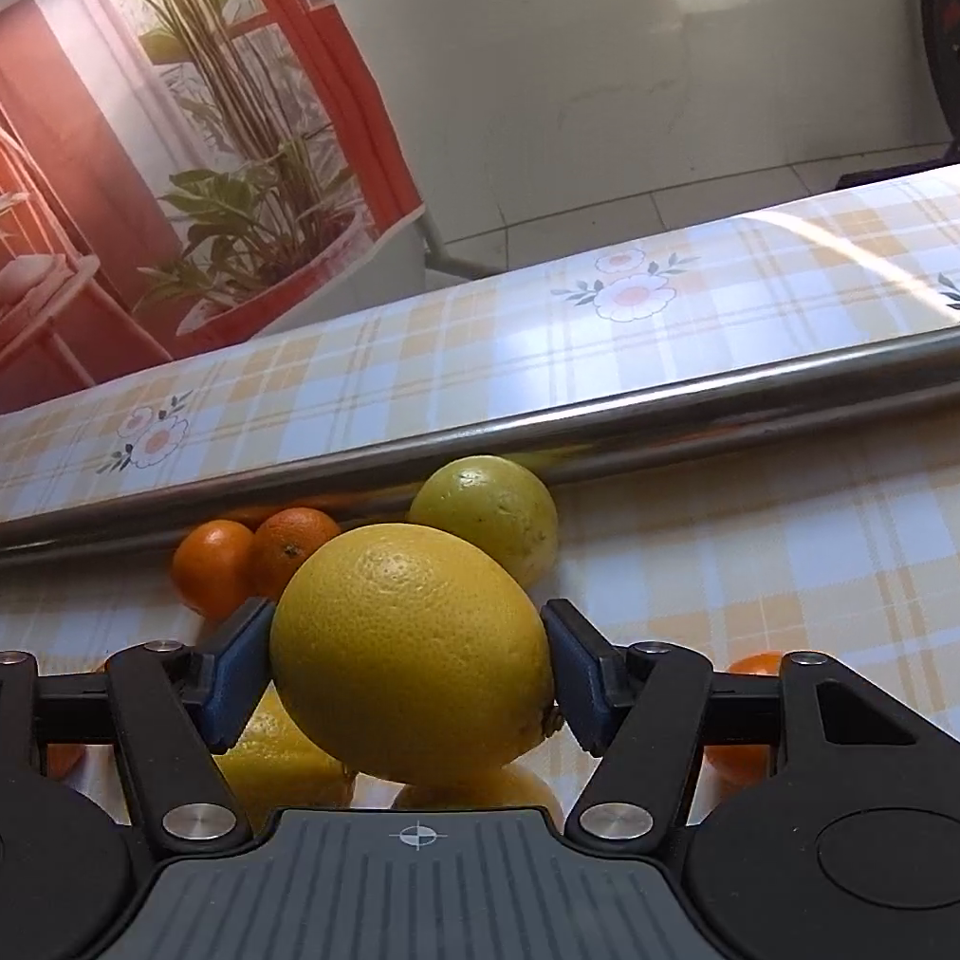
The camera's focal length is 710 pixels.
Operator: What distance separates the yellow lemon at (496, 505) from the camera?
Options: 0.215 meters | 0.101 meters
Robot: 0.215 meters
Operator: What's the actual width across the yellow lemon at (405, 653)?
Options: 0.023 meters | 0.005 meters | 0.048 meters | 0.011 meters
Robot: 0.048 meters
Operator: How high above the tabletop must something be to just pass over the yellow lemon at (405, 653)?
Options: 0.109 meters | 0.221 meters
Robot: 0.109 meters
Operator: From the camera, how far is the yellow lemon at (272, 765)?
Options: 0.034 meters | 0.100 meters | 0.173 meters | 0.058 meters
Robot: 0.173 meters
